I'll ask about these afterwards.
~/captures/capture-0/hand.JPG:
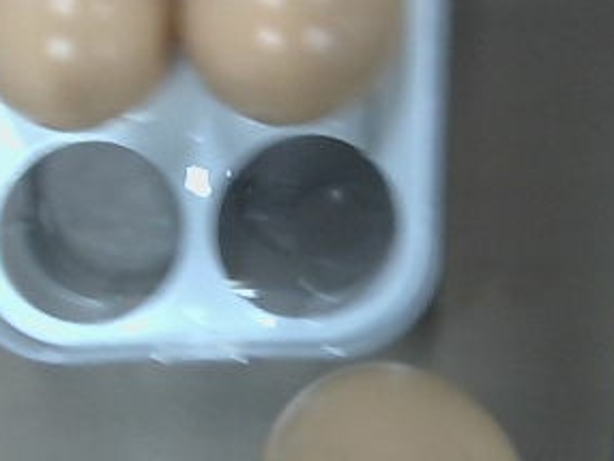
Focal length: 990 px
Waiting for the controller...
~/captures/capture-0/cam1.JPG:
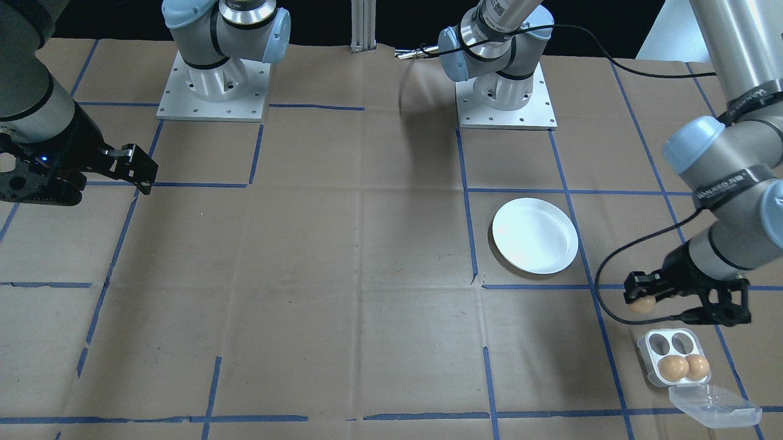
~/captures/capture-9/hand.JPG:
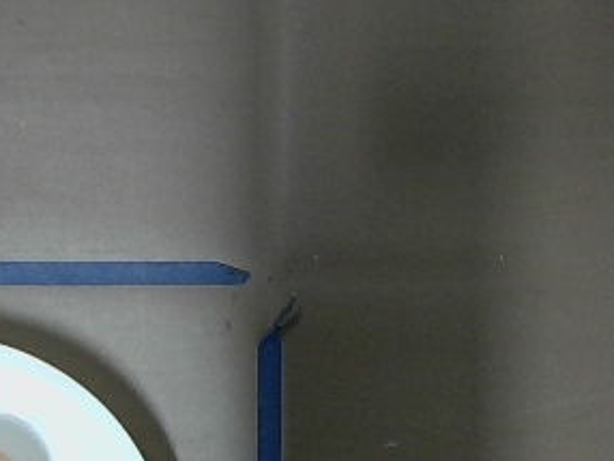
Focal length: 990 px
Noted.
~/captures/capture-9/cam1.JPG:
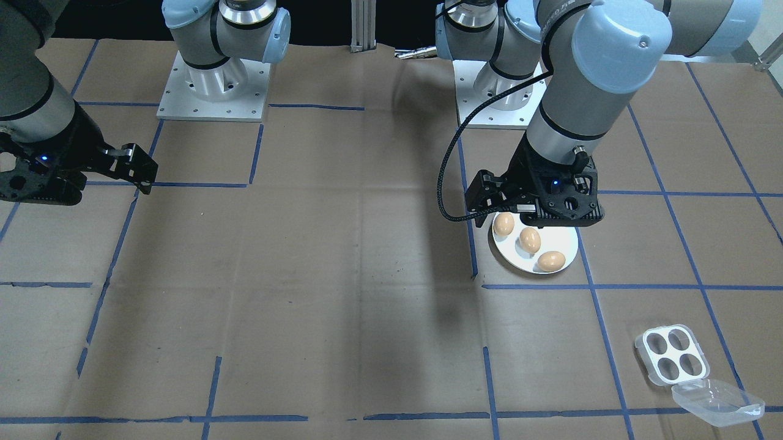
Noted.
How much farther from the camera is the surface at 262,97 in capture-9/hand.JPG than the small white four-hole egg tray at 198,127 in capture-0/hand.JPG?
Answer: 7.3 inches.
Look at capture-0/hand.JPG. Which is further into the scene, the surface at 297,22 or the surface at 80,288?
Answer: The surface at 80,288.
